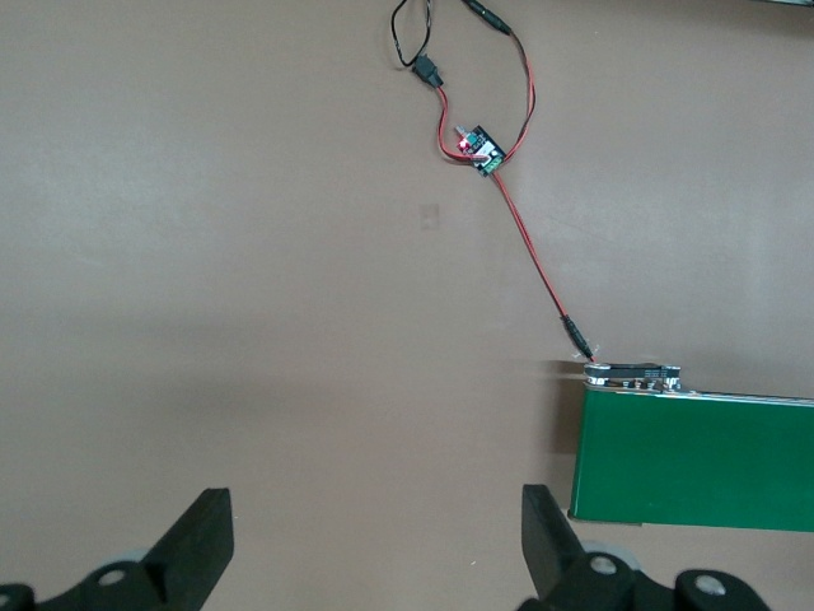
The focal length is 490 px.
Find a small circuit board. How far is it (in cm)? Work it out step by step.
Location: (476, 143)
Opposite edges: (460, 126), (496, 167)
Apparent size = sqrt((496 - 460)**2 + (167 - 126)**2) = 55 px
Physical size ~ 6.3 cm
Distance from the camera = focal length * physical size / apparent size = 490 * 6.3 / 55 = 56.1 cm
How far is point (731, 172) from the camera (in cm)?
58.5
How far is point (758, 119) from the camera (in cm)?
57.8
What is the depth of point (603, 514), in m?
0.553
